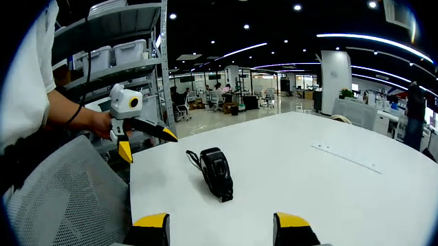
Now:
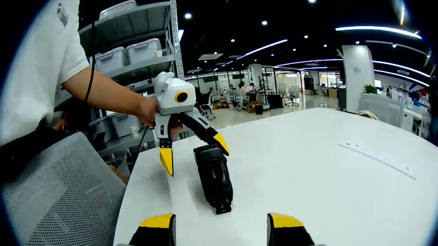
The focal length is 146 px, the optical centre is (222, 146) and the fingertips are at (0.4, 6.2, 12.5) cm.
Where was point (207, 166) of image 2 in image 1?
[215, 165]
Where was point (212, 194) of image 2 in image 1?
[217, 186]
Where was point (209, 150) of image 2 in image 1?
[214, 153]
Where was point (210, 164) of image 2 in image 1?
[217, 164]
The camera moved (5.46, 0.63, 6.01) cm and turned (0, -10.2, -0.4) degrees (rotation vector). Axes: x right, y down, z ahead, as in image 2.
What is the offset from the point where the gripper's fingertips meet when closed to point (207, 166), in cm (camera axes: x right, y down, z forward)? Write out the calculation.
In image 1: (215, 165)
Lens distortion: small
With the camera's turn undone = (215, 165) rotated by (0, 10.2, 0.4) degrees = (241, 165)
Parallax in x = 241 - 207 = 34 px
Pixels from centre = 241 - 222 = 19 px
Depth = (focal length * move right - pixels from centre * move ahead) / parallax = (146 * 5.46 - 19 * 6.01) / 34 = (797.16 - 114.19) / 34 = 682.97 / 34 = 20.1 cm
Right of the camera = (x - centre x) * depth / focal length = (207 - 222) * 20.1 / 146 = -2.1 cm
Down from the camera = (y - centre y) * depth / focal length = (166 - 146) * 20.1 / 146 = 2.8 cm
From the fingertips = (right, down, depth) - fingertips = (-2.1, 2.8, 20.1) - (0.4, 6.2, 12.5) = (-2.5, -3.4, 7.6) cm
Between the fingers? no
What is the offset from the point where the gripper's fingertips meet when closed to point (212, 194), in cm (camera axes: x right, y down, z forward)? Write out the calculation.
In image 1: (217, 186)
Lens distortion: small
With the camera's turn undone = (217, 186) rotated by (0, 10.2, 0.4) degrees = (243, 186)
Parallax in x = 243 - 212 = 31 px
Pixels from centre = 243 - 222 = 21 px
Depth = (focal length * move right - pixels from centre * move ahead) / parallax = (146 * 5.46 - 21 * 6.01) / 31 = (797.16 - 126.21) / 31 = 670.95 / 31 = 21.6 cm
Right of the camera ~ -1.6 cm
Down from the camera ~ 7.3 cm
From the fingertips = (right, down, depth) - fingertips = (-1.6, 7.3, 21.6) - (0.4, 6.2, 12.5) = (-2.0, 1.1, 9.1) cm
Between the fingers? no
